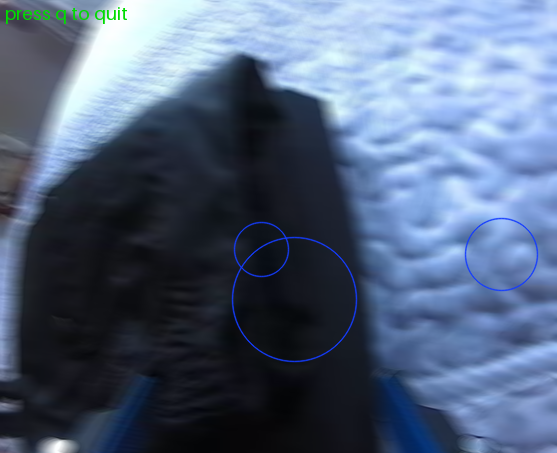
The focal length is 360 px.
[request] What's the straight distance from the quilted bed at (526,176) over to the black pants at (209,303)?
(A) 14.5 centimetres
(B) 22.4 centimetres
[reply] A
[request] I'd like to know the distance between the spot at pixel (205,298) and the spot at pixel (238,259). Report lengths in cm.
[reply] 1.9 centimetres.
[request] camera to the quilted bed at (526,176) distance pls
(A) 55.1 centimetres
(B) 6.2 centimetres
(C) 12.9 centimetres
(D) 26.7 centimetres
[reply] C
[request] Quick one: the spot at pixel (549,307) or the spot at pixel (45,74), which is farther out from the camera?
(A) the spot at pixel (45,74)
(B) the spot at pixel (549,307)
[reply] A
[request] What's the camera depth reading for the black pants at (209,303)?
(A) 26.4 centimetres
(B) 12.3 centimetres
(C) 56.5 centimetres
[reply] B
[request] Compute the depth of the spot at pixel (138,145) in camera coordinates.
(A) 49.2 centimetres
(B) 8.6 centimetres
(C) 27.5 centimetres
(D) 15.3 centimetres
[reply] D
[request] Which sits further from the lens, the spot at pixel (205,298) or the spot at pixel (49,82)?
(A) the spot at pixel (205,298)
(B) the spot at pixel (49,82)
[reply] B
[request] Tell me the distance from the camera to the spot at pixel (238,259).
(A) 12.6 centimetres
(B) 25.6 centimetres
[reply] A
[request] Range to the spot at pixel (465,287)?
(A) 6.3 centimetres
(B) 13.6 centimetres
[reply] B
